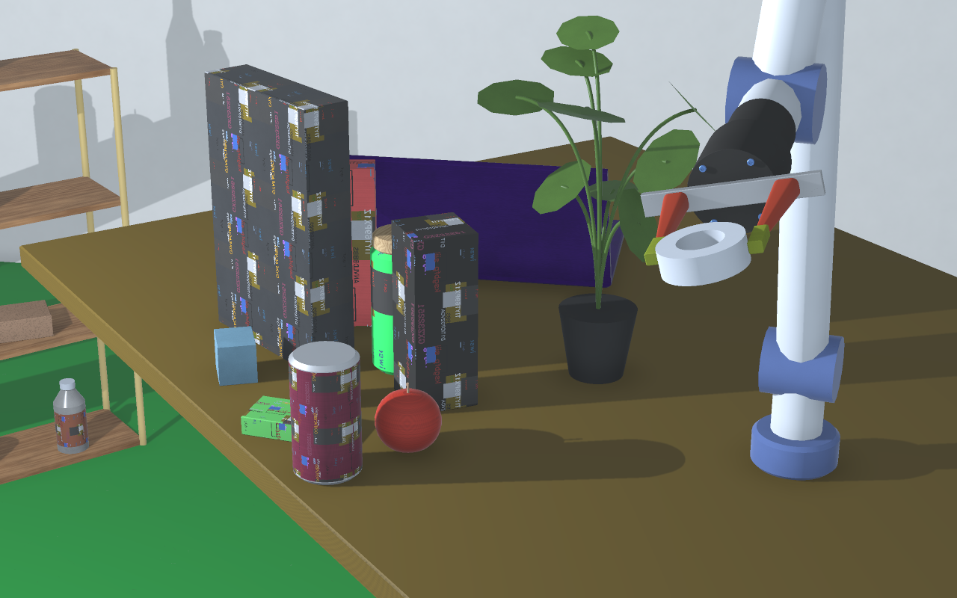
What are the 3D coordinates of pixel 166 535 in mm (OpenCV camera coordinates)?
(-577, 438, 3116)

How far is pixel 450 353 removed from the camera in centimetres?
170.5

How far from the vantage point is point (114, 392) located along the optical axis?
3688mm

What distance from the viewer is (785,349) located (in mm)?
1558

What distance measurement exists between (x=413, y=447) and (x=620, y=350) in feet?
0.916

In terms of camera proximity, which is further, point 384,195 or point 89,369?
point 89,369

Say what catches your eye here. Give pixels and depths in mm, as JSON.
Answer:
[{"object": "box", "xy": [280, 208], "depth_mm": 1774}]

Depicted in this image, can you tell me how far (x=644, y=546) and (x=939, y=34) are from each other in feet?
8.665

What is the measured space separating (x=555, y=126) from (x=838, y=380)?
8.252 ft

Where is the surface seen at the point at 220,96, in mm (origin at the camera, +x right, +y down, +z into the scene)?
(-278, -218, 1818)

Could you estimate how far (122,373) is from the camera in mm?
3783

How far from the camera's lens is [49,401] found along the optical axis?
3648mm

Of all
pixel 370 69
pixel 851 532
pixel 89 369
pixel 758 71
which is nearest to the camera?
pixel 758 71

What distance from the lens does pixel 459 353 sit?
1709 mm

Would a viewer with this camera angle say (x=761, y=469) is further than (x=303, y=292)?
No

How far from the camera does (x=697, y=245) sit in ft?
3.593

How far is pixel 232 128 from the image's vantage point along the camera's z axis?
1813 mm
